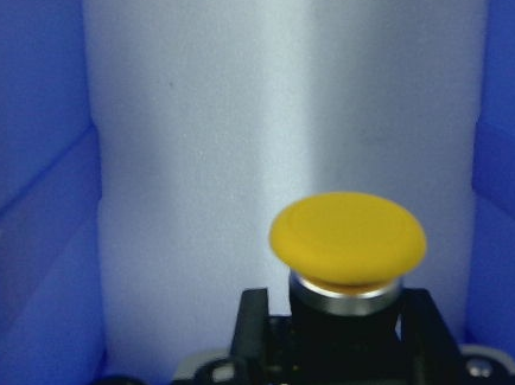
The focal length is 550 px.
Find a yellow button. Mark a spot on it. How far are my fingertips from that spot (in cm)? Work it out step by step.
Where the fingertips would meet: at (334, 322), depth ≈ 16.0 cm
Yellow button: at (341, 237), depth ≈ 14.5 cm
Ahead = object depth − fingertip depth = 14.5 − 16.0 = -1.5 cm
Right of the fingertips ≈ 0.1 cm
Down from the fingertips ≈ -2.8 cm
Total distance = √(ahead² + right² + down²) = √((-1.5)² + 0.1² + (-2.8)²) = 3.2 cm
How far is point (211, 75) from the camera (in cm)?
23.0
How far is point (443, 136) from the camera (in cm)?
24.4
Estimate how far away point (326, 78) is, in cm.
23.6
